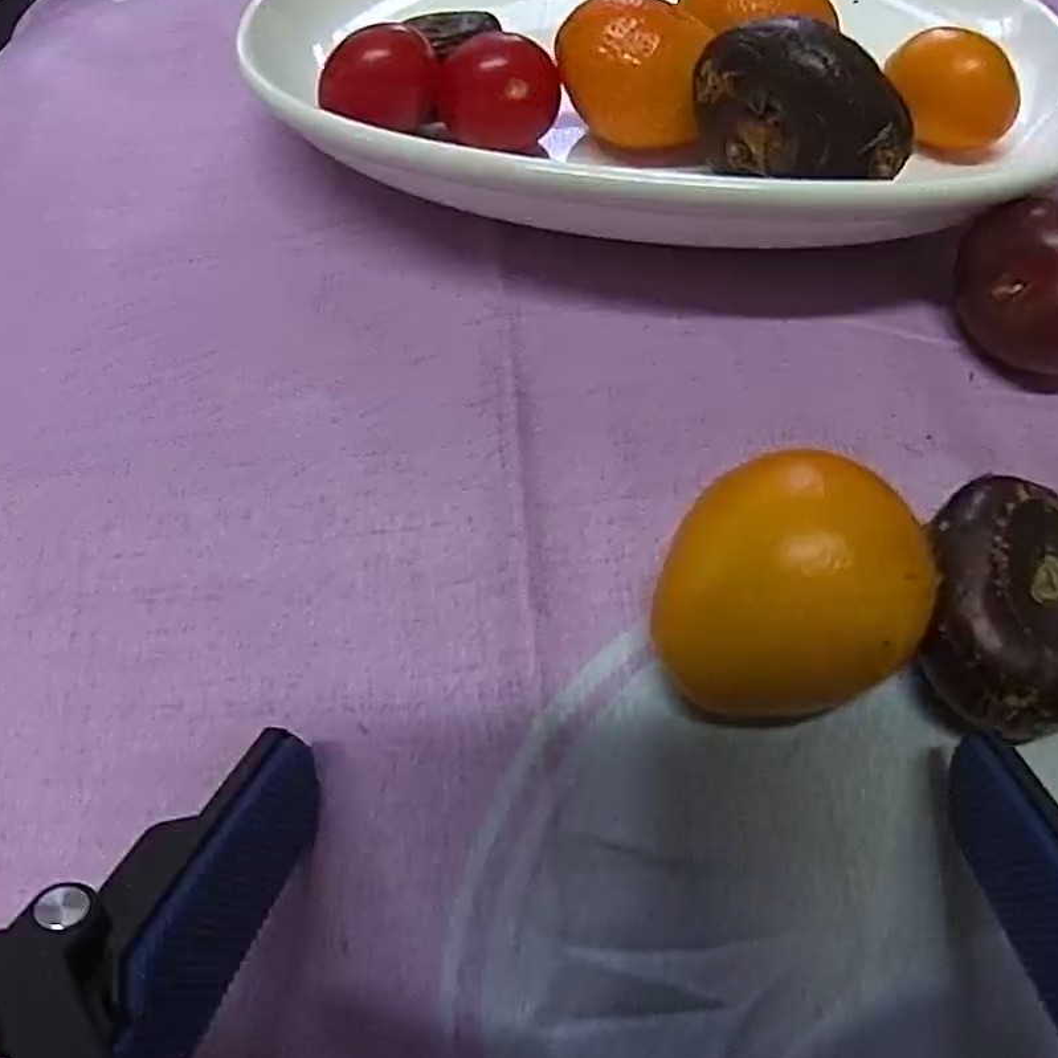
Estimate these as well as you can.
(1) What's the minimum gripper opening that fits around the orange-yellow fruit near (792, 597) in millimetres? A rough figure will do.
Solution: 40
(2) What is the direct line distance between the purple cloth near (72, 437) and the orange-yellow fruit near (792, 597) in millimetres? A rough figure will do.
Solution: 148
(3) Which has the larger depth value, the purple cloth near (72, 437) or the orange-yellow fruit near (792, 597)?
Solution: purple cloth
